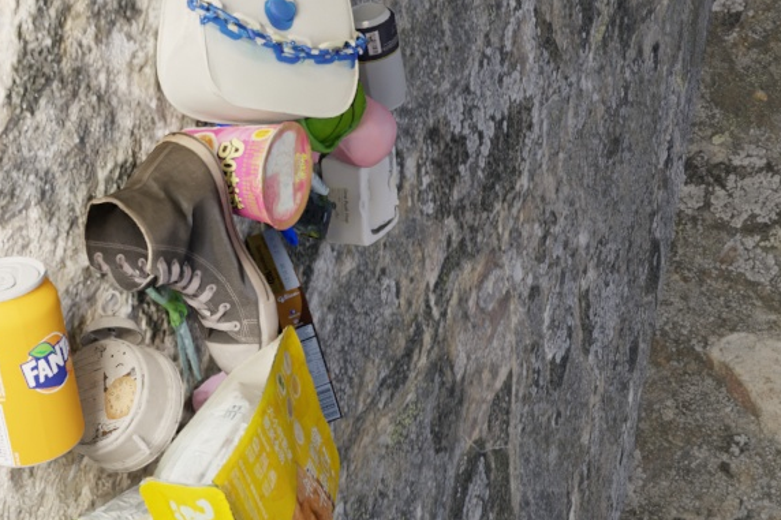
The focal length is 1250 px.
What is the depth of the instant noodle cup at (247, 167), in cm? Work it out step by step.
Edges: (185, 133), (307, 133)
True size across the line of sight ≈ 11.1 cm
Apparent size = 307 - 185 = 122 px
Depth = focal length × true size / apparent size = 1250 × 11.1 / 122 = 113.7 cm
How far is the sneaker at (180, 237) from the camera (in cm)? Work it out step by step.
Edges: (128, 177), (272, 340)
True size across the line of sight ≈ 18.6 cm
Apparent size = √((272 - 128)² + (340 - 177)²) = 217 px
Depth = focal length × true size / apparent size = 1250 × 18.6 / 217 = 107.1 cm
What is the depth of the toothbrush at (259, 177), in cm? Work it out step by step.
Edges: (280, 124), (280, 231)
True size across the line of sight ≈ 10.7 cm
Apparent size = 231 - 124 = 107 px
Depth = focal length × true size / apparent size = 1250 × 10.7 / 107 = 125.0 cm
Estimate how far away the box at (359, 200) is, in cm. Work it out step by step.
Edges: (335, 155), (335, 244)
True size across the line of sight ≈ 10.2 cm
Apparent size = 244 - 155 = 89 px
Depth = focal length × true size / apparent size = 1250 × 10.2 / 89 = 143.3 cm
